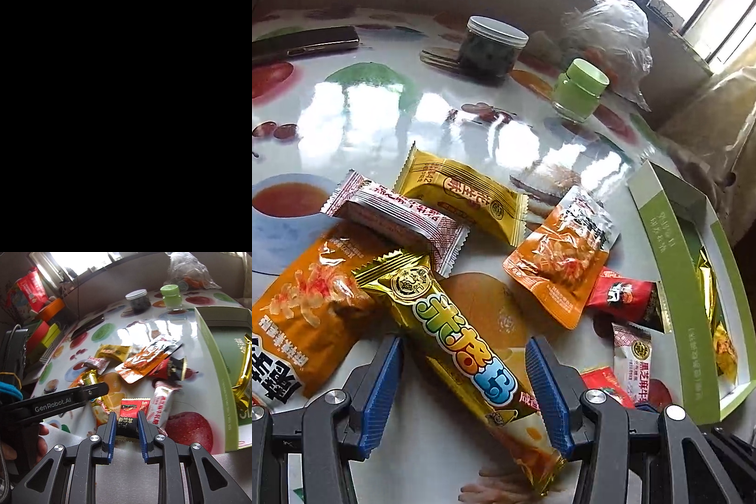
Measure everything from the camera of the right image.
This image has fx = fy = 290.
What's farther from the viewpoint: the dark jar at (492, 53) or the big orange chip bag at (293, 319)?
the dark jar

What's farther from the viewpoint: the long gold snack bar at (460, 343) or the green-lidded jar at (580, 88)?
the green-lidded jar

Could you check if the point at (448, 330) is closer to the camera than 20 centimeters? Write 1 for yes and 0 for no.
1

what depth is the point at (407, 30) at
approx. 29.1 centimeters

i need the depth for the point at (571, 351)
approx. 15.5 centimeters

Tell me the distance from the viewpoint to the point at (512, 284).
approx. 15.8 centimeters

